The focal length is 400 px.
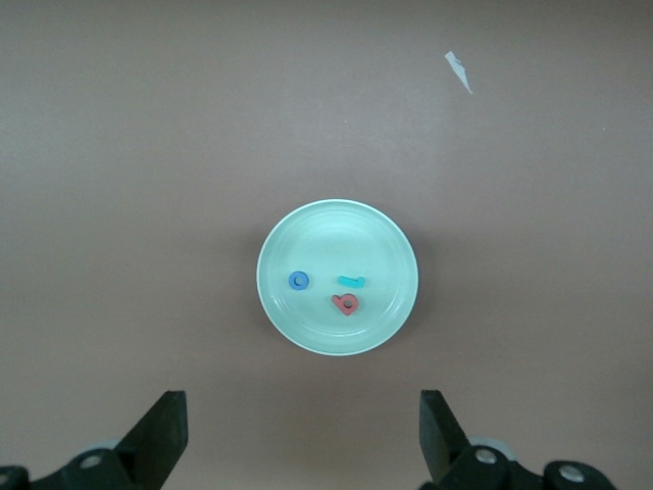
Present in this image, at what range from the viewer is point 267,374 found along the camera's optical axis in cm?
54.2

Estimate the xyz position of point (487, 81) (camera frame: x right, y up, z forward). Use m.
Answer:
(0.183, 0.195, 0.456)

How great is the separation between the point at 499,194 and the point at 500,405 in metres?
0.281

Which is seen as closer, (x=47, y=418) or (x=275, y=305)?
(x=275, y=305)

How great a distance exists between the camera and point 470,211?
48.4 centimetres

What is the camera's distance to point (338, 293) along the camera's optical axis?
509 millimetres

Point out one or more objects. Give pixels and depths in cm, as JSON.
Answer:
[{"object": "green plate", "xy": [383, 240], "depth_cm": 49.1}]

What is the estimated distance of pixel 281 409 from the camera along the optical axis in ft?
1.805

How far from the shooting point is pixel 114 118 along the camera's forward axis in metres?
0.495

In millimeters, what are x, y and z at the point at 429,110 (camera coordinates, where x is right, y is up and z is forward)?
(118, 164, 467)

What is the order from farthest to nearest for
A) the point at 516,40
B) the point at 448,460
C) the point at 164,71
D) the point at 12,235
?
the point at 12,235 → the point at 164,71 → the point at 516,40 → the point at 448,460

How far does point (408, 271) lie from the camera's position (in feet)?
1.592

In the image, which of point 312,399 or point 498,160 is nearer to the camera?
point 498,160

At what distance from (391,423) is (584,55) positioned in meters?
0.511

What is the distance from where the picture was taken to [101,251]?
0.528 metres

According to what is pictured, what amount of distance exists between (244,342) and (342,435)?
18.9cm

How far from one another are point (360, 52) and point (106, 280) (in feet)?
1.449

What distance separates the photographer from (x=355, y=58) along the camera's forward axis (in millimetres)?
462
